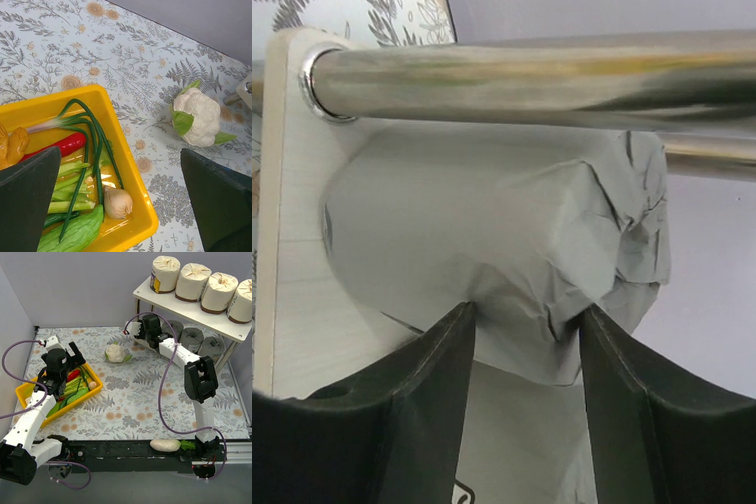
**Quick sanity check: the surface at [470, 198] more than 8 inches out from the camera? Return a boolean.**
False

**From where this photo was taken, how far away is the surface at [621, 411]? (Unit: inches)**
Approx. 3.1 inches.

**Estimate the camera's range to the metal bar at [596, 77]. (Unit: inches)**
Approx. 4.1 inches.

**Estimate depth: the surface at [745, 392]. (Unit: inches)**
Approx. 16.3 inches.

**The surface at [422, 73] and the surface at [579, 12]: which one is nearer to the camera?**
The surface at [422, 73].

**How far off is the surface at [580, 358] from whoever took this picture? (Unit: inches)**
Approx. 5.6 inches.

